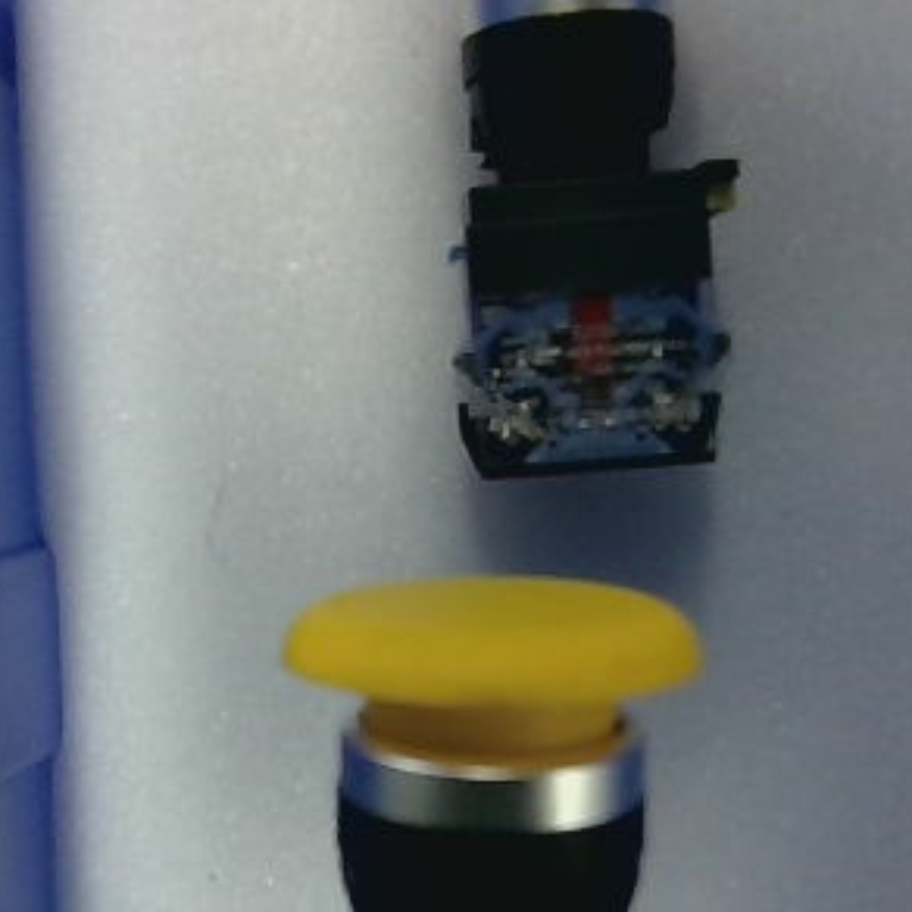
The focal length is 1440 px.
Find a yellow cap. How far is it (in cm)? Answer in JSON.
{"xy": [476, 669], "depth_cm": 14.3}
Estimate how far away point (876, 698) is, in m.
0.228
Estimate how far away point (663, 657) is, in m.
0.154
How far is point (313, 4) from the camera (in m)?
0.222
